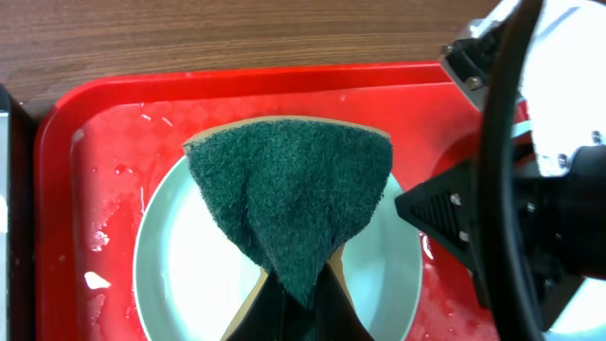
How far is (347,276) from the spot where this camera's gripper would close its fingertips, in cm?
13.7

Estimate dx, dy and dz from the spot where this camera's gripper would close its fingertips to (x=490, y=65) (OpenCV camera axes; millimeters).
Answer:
(81, -79, 35)

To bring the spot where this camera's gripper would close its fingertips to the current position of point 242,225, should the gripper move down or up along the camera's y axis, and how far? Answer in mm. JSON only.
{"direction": "up", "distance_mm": 19}

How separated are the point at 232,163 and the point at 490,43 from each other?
11.9 centimetres

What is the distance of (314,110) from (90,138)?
0.162 m

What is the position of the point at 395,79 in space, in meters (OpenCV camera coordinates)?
(0.080, -0.080, 0.266)

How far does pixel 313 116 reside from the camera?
0.248m

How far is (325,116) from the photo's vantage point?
9.87 inches

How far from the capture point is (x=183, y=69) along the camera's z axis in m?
0.238

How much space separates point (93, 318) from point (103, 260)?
34 mm

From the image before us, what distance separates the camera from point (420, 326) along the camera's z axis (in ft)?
0.740

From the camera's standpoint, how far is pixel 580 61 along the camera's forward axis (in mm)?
122

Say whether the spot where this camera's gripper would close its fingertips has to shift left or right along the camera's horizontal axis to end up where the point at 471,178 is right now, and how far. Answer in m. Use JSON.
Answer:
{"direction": "right", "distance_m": 0.083}

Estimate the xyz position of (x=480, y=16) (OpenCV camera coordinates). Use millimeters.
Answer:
(187, -164, 322)

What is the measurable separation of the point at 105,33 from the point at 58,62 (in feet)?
0.128

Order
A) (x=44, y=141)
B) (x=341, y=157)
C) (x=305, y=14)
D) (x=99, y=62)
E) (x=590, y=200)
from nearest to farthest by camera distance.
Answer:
1. (x=341, y=157)
2. (x=590, y=200)
3. (x=44, y=141)
4. (x=99, y=62)
5. (x=305, y=14)

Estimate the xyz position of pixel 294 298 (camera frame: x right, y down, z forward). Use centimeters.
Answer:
(-0.2, 3.3, 8.0)

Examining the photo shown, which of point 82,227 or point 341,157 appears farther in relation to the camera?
point 82,227

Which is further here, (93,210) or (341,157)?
(93,210)

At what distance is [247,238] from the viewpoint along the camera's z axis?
0.085 meters

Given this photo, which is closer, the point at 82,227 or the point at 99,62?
the point at 82,227

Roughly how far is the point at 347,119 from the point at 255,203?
18.6 centimetres

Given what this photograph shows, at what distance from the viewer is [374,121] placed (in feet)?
0.848

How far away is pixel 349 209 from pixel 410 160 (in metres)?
0.189

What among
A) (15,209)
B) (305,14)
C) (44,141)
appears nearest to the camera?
(15,209)

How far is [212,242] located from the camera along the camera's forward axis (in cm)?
20.8

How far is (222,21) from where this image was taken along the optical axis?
0.256 meters
